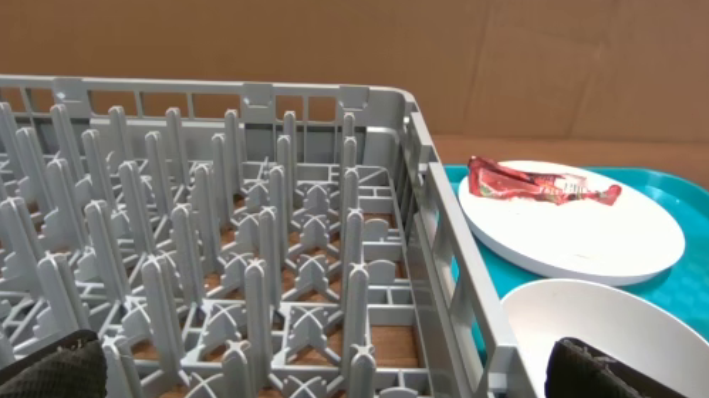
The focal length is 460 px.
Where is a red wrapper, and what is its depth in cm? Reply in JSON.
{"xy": [499, 182], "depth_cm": 44.7}
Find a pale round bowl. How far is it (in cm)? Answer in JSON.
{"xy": [559, 307], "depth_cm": 29.6}
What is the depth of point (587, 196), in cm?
44.0
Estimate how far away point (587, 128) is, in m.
0.612
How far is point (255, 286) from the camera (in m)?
0.238
